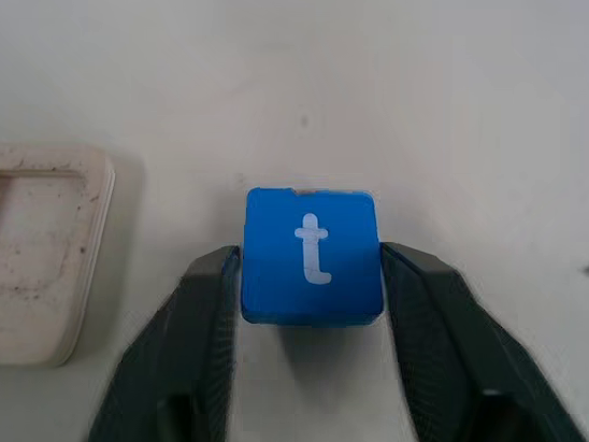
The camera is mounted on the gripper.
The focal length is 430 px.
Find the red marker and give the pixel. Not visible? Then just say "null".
null
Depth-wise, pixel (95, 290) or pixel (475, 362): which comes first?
pixel (475, 362)
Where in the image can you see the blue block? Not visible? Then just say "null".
(313, 255)
